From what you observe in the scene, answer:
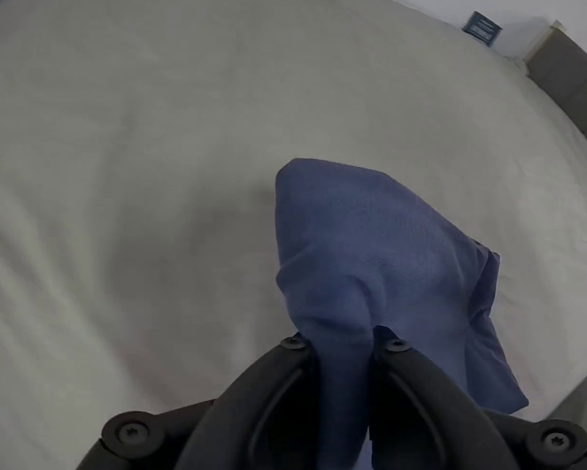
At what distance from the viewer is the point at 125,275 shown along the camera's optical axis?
173 millimetres

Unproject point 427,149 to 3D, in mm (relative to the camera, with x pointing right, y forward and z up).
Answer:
(164, 299, 106)

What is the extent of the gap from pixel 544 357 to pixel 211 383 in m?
0.360

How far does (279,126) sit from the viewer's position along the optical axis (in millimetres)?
254

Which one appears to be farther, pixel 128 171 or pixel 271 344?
pixel 128 171

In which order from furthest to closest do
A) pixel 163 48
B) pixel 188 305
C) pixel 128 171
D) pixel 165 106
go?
1. pixel 163 48
2. pixel 165 106
3. pixel 128 171
4. pixel 188 305

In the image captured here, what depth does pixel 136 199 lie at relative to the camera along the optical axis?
0.638 ft

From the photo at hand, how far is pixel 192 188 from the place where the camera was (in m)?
0.209

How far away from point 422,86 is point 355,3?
1.164ft

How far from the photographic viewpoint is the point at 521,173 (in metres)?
0.348

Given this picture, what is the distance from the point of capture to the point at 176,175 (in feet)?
0.690

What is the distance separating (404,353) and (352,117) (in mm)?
269

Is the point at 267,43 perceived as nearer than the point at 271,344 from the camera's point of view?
No

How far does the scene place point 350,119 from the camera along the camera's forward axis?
284 millimetres

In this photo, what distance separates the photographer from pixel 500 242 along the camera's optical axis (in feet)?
0.883

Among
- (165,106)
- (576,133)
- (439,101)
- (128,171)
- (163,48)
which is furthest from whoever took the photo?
(576,133)

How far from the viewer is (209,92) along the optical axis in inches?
9.93

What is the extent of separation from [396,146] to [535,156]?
39.6 centimetres

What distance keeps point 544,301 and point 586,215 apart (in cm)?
37.8

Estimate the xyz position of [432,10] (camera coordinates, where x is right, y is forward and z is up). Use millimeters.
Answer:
(498, 722, 882)

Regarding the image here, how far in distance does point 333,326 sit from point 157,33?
0.397 m

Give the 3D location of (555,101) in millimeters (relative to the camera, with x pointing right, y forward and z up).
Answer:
(1020, 642, 524)
